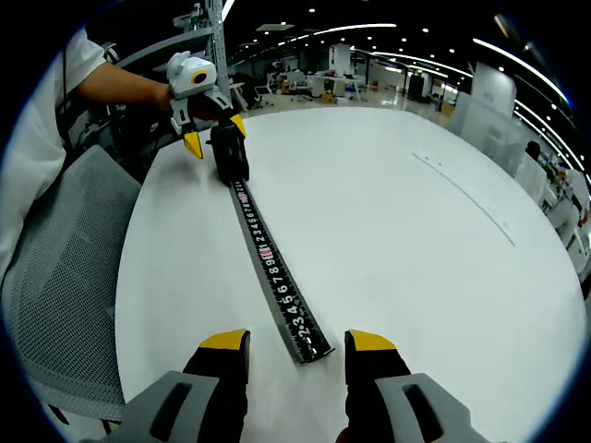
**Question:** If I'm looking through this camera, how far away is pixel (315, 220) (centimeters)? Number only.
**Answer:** 21.6

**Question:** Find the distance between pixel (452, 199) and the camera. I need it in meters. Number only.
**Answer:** 0.238

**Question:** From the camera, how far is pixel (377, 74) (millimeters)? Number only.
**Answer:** 3748

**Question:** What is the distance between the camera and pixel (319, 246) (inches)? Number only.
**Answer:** 7.6

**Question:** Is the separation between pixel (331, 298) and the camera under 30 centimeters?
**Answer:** Yes.

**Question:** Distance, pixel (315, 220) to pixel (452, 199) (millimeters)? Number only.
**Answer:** 229

